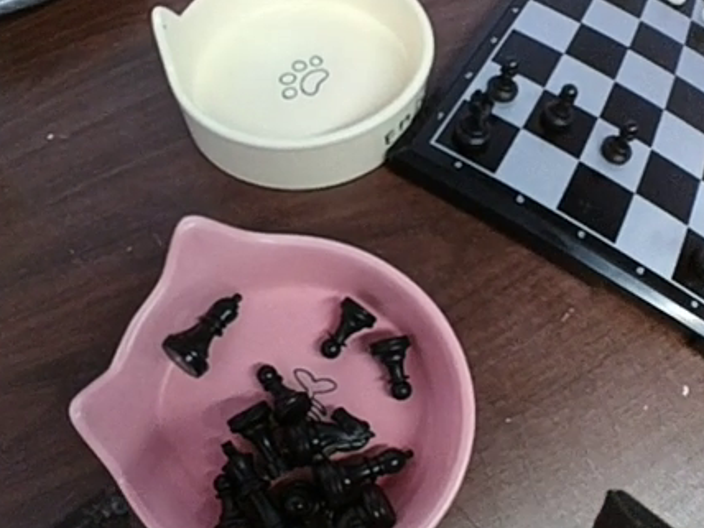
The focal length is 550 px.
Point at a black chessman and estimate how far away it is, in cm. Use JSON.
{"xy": [356, 318], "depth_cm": 21.0}
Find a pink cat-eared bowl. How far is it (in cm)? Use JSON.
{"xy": [152, 420], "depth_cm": 19.6}
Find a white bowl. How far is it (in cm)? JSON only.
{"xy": [298, 61], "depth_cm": 27.5}
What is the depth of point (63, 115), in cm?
27.4
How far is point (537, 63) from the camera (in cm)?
27.2
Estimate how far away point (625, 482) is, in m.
0.203
